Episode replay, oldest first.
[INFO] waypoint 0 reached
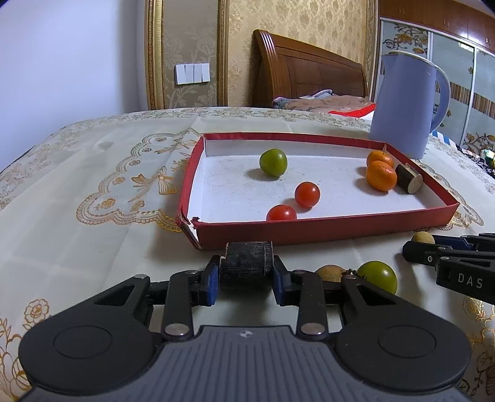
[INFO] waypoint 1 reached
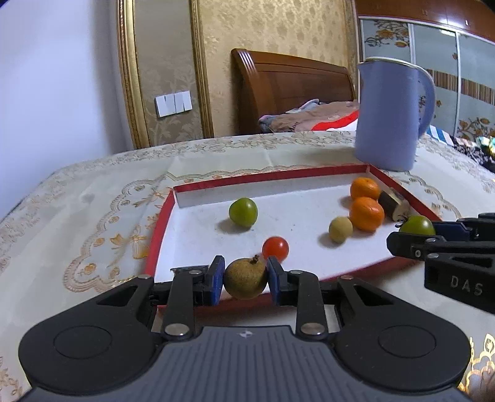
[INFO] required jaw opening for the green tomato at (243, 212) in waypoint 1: 0.04 m.
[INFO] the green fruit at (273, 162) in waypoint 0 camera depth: 0.27 m.
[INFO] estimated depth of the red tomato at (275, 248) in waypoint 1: 0.22 m.
